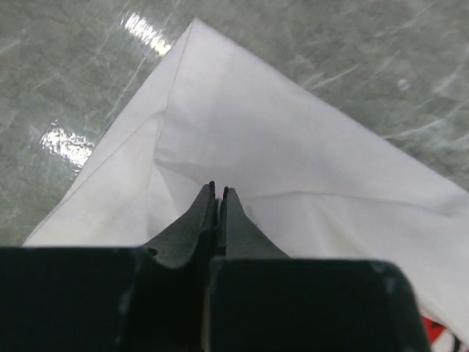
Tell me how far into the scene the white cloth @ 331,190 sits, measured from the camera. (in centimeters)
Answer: around 20.4 centimeters
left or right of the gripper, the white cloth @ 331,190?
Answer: right
